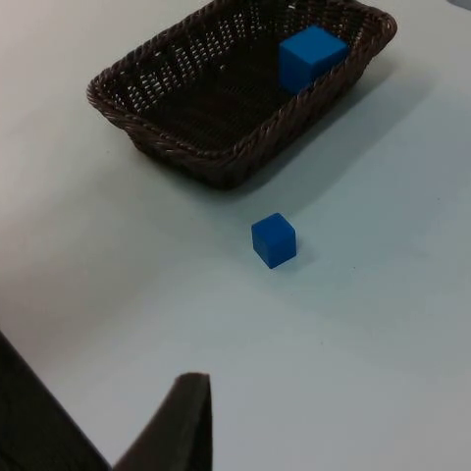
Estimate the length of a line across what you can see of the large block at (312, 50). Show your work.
Real size ≈ 6.7 cm
Endpoints: (279, 75), (334, 35)
Size in pixels = sqrt((334 - 279)^2 + (75 - 35)^2) = 68 px
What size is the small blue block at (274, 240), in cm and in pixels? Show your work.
Real size ≈ 4.1 cm
Endpoints: (264, 218), (285, 261)
Size in pixels = sqrt((285 - 264)^2 + (261 - 218)^2) = 48 px
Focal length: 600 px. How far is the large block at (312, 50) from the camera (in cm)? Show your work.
Distance = focal length * real size / size in pixels = 600 * 6.7 / 68 = 59.1 cm
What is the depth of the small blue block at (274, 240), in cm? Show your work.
Distance = focal length * real size / size in pixels = 600 * 4.1 / 48 = 51.2 cm
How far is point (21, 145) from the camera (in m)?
0.64
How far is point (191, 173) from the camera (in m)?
0.58
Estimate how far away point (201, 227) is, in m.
0.54
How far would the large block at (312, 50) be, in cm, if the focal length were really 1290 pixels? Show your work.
Distance = focal length * real size / size in pixels = 1290 * 6.7 / 68 = 127.1 cm
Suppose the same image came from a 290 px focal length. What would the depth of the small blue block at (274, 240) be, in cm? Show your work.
Distance = focal length * real size / size in pixels = 290 * 4.1 / 48 = 24.8 cm
